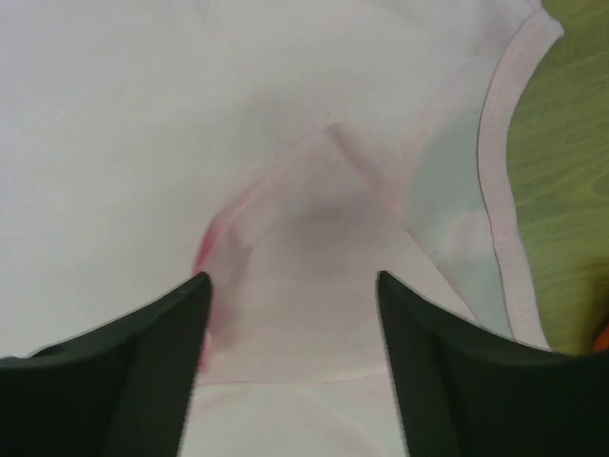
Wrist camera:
Prompt: left/right distance from the fingertips to the collar at (x=504, y=189)
Use millimetres. A rough figure will do. Positive means right.
Response: 102

Prompt: Would moving the gripper 100 millimeters in its pointing direction leave it still before the collar at (x=504, y=189)? Reply YES or NO.
Response: NO

